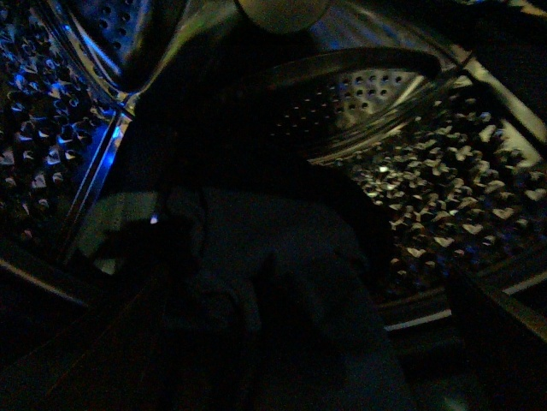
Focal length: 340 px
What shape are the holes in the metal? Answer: Small and round
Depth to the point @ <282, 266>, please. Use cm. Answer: About 25.8 centimetres
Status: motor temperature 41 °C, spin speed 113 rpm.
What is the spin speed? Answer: 113 rpm
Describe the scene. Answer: The view is inside a dark, shiny metal drum with a textured, perforated surface, like that of a washing machine. Dark fabric lies in the middle, and blue light glints off the metal on the left.
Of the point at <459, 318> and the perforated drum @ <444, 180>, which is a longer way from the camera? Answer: The perforated drum @ <444, 180>
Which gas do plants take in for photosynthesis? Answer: Carbon dioxide
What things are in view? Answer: A metal drum interior, dark fabric, gripper fingers
